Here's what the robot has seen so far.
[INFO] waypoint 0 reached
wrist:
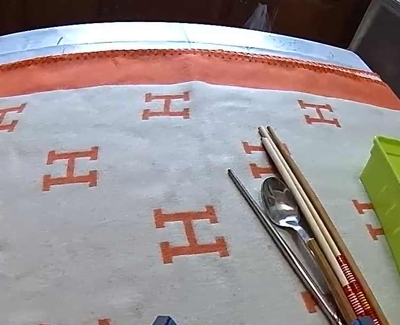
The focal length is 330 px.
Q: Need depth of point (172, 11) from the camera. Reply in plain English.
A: Around 87.1 cm.
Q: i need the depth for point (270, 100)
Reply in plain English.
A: 36.6 cm from the camera.
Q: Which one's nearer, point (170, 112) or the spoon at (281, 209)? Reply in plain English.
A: Pretty sure it's the spoon at (281, 209).
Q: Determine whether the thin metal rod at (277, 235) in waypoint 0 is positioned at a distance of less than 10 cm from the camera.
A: No
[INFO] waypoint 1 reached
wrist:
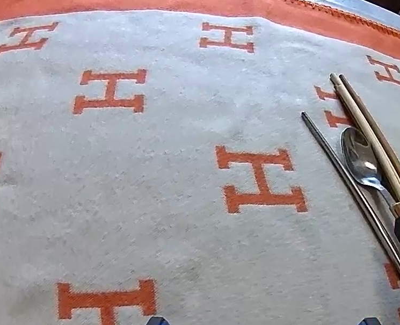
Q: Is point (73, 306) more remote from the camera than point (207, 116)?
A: No
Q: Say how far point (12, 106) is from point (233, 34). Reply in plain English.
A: Around 18.5 cm, point to point.
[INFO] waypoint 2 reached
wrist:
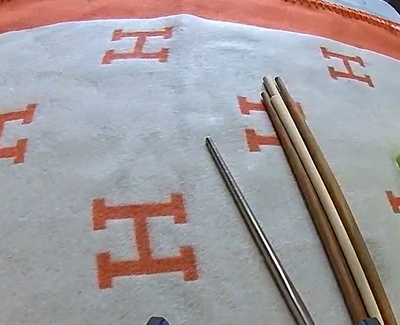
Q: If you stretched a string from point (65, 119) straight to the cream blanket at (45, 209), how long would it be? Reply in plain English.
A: About 5.8 cm apart.
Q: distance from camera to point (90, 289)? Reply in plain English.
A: Approximately 13.2 cm.
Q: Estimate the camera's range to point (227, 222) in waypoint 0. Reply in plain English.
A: Depth: 23.8 cm.
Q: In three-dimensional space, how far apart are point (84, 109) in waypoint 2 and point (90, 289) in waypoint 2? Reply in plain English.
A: Straight line: 10.5 cm.
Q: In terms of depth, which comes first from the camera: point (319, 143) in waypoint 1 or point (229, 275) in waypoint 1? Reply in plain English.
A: Point (229, 275) in waypoint 1 is in front.
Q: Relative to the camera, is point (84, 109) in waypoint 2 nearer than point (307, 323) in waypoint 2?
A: No
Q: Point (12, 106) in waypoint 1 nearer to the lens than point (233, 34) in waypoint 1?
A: Yes
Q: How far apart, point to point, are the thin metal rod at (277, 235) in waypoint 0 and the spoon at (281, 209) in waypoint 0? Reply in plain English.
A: Roughly 2.3 cm in a straight line.
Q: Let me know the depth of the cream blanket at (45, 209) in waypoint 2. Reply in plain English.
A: The depth is 15.1 cm.
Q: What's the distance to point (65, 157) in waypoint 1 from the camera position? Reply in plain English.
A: Depth: 17.6 cm.
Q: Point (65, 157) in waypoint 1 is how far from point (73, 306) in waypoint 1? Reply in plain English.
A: About 8.3 cm.
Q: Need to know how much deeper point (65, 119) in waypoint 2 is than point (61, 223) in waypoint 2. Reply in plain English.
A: Estimated 3.6 cm.
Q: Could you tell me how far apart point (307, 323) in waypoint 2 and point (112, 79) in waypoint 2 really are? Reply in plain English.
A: 18.3 cm
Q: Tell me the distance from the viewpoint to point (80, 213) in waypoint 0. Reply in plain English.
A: Estimated at 22.8 cm.
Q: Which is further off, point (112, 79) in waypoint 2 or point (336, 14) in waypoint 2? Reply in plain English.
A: Point (336, 14) in waypoint 2.
